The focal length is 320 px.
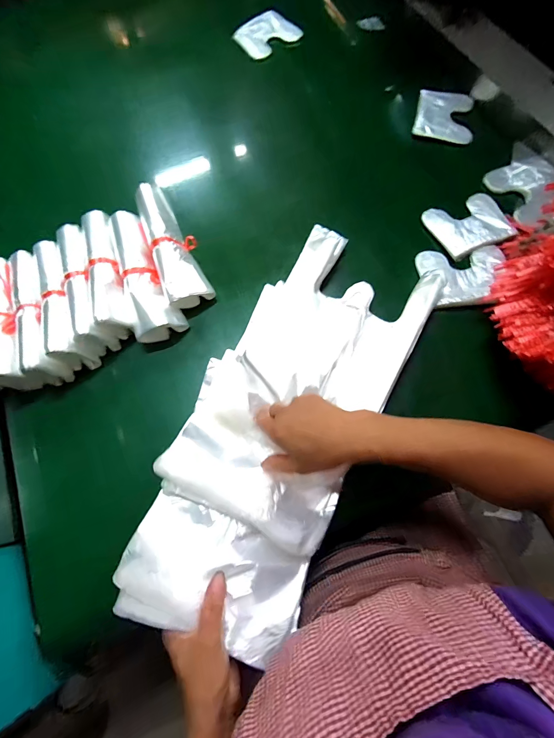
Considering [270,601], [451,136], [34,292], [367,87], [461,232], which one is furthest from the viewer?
[367,87]

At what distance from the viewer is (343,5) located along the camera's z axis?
695mm

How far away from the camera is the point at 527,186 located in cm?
51.3

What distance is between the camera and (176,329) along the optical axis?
1.568 feet

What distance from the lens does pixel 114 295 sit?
18.00 inches

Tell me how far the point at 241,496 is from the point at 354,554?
22.5 centimetres

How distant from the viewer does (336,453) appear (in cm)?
30.7

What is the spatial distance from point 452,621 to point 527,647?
0.043 meters

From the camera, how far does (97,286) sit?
1.476 feet

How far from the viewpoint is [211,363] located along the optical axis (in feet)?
1.490

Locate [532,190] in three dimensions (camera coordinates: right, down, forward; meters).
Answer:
(0.408, -0.285, 0.507)

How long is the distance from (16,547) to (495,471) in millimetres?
530

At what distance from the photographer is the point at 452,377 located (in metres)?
0.436

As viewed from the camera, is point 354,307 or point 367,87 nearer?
point 354,307

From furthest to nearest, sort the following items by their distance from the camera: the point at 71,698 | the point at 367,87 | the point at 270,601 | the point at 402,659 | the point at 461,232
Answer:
the point at 71,698
the point at 367,87
the point at 461,232
the point at 270,601
the point at 402,659

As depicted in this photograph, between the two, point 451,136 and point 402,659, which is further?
point 451,136

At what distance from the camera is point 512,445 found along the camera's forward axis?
272 mm

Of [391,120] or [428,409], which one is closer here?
[428,409]

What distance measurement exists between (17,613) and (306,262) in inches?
21.74

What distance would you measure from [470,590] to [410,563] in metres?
0.168

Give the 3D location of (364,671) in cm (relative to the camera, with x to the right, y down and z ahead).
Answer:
(5.7, 19.9, 20.9)

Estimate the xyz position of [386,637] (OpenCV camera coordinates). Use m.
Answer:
(0.075, 0.185, 0.218)

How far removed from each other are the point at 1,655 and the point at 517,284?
0.728 meters
